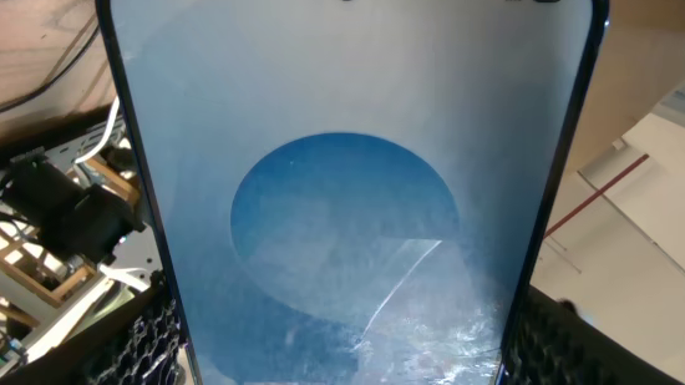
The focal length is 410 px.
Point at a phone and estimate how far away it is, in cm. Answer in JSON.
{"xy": [350, 80], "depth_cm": 6.6}
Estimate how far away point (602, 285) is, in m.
2.844
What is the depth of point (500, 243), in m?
0.078
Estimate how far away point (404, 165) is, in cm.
7.2
